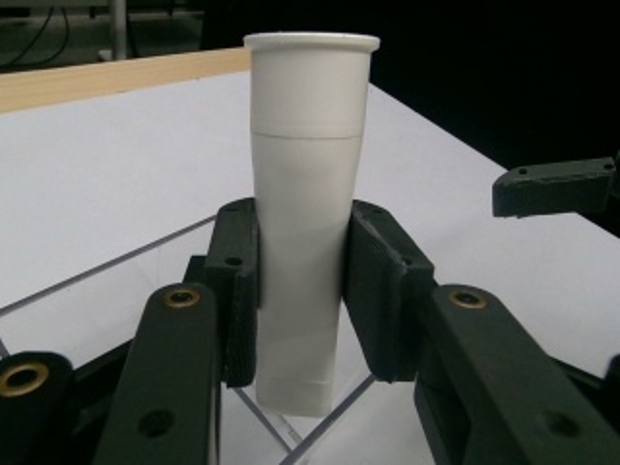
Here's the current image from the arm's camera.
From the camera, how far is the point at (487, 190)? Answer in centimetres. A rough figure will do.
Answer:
Its depth is about 38cm.
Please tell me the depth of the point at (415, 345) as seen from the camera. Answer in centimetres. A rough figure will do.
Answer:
The camera is 8cm from the point at (415, 345).
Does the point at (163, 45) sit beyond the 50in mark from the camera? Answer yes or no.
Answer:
yes
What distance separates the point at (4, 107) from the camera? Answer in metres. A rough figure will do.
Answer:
The camera is 0.32m from the point at (4, 107).
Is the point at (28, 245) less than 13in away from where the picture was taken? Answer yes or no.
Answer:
yes
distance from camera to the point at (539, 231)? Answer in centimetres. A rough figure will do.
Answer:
Looks like 36cm.
